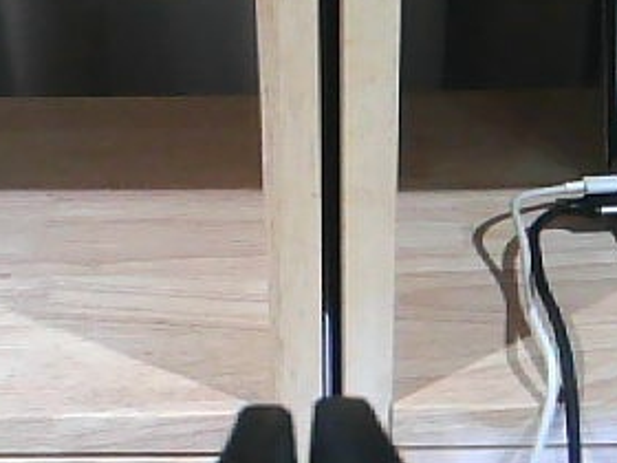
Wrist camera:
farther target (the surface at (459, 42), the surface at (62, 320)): surface at (459, 42)
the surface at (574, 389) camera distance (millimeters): 387
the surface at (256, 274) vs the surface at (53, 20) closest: surface at (256, 274)
